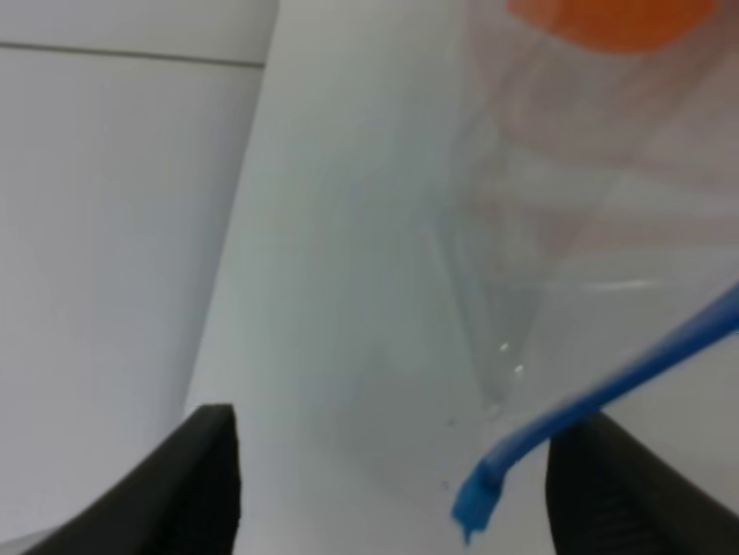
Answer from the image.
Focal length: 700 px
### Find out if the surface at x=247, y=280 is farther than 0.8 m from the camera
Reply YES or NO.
NO

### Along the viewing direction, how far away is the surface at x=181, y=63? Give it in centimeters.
The surface at x=181, y=63 sits about 46.0 cm away.

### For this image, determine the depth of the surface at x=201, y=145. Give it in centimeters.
Close to 50.7 cm.

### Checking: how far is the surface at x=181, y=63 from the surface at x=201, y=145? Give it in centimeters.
It comes to 6.5 cm.

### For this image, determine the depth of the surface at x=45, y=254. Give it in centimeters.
Close to 50.0 cm.

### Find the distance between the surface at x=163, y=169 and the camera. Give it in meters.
Maybe 0.503 m.

